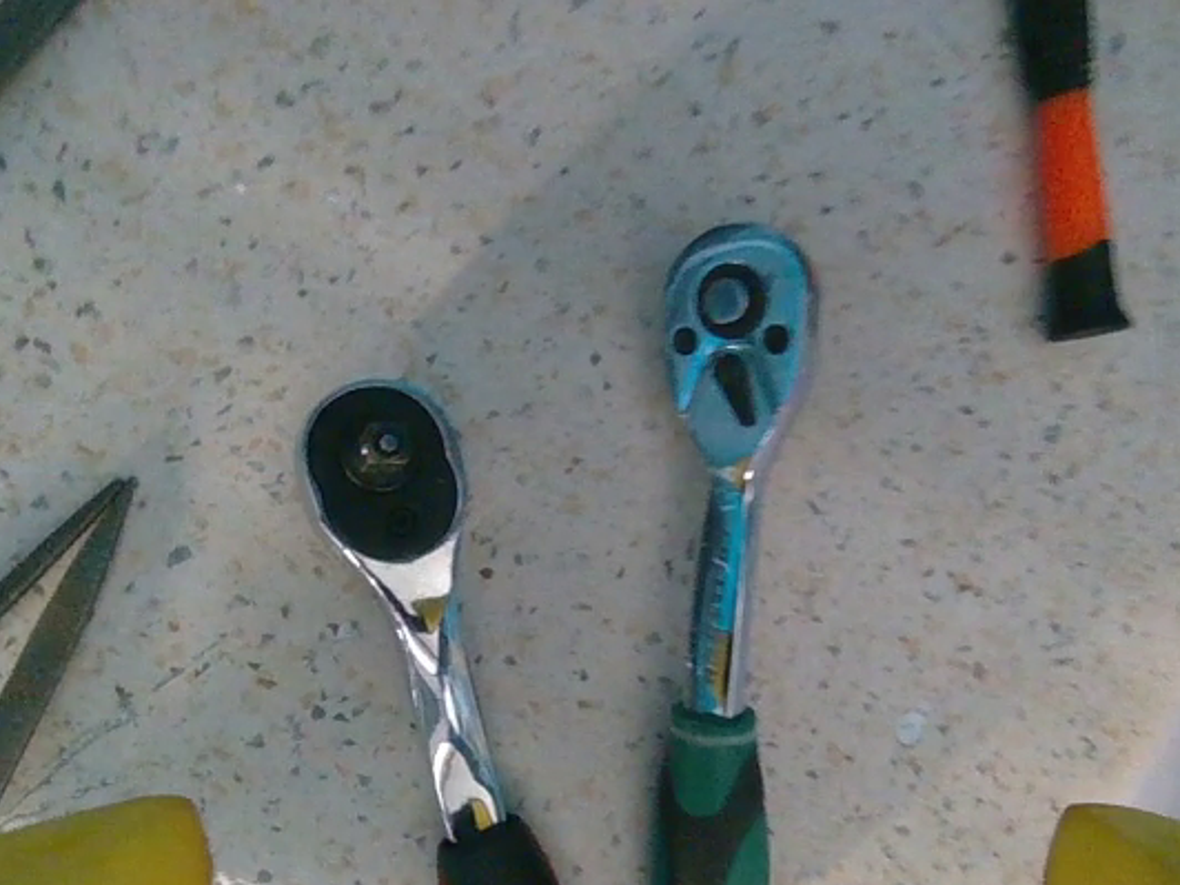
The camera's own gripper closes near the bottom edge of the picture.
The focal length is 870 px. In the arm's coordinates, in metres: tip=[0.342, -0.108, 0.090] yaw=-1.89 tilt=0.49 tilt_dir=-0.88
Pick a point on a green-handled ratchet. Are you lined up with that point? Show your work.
Green-handled ratchet: at (724, 644)
Going straight down, the gripper lands at: (519, 687)
Offset right in the picture ≈ 0.034 m
Offset up in the picture ≈ 0.010 m
Picture right, in the arm's axes = (cos(yaw), sin(yaw)) = (cos(-1.89), sin(-1.89)) = (-0.314, -0.949)
Picture up, in the arm's axes = (-sin(yaw), cos(yaw)) = (0.949, -0.314)
Move = offset right × picture right + offset up × picture up = 0.034 × (-0.314, -0.949) + 0.010 × (0.949, -0.314) = (-0.001, -0.035) m
New position = tip + move = (0.342, -0.108) + (-0.001, -0.035) = (0.341, -0.143) m
Distance to move = √((-0.001)² + (-0.035)²) = 0.035 m
Lined up (within 0.02 m)? 0.035 ≥ 0.02, so no
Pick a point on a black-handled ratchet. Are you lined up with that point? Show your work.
Black-handled ratchet: at (402, 577)
Going straight down, the gripper lands at: (519, 687)
Offset right in the picture ≈ -0.022 m
Offset up in the picture ≈ 0.024 m
Picture right, in the arm's axes = (cos(yaw), sin(yaw)) = (cos(-1.89), sin(-1.89)) = (-0.314, -0.949)
Picture up, in the arm's axes = (-sin(yaw), cos(yaw)) = (0.949, -0.314)
Move = offset right × picture right + offset up × picture up = -0.022 × (-0.314, -0.949) + 0.024 × (0.949, -0.314) = (0.030, 0.013) m
New position = tip + move = (0.342, -0.108) + (0.030, 0.013) = (0.372, -0.095) m
Distance to move = √(0.030² + 0.013²) = 0.033 m
Lined up (within 0.02 m)? 0.033 ≥ 0.02, so no
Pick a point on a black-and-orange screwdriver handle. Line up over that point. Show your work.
Black-and-orange screwdriver handle: at (1067, 180)
Going straight down, the gripper lands at: (519, 687)
Offset right in the picture ≈ 0.110 m
Offset up in the picture ≈ 0.101 m
Picture right, in the arm's axes = (cos(yaw), sin(yaw)) = (cos(-1.89), sin(-1.89)) = (-0.314, -0.949)
Picture up, in the arm's axes = (-sin(yaw), cos(yaw)) = (0.949, -0.314)
Move = offset right × picture right + offset up × picture up = 0.110 × (-0.314, -0.949) + 0.101 × (0.949, -0.314) = (0.061, -0.136) m
New position = tip + move = (0.342, -0.108) + (0.061, -0.136) = (0.403, -0.244) m
Distance to move = √(0.061² + (-0.136)²) = 0.149 m
Lined up already (within 0.02 m)? 0.149 ≥ 0.02, so no
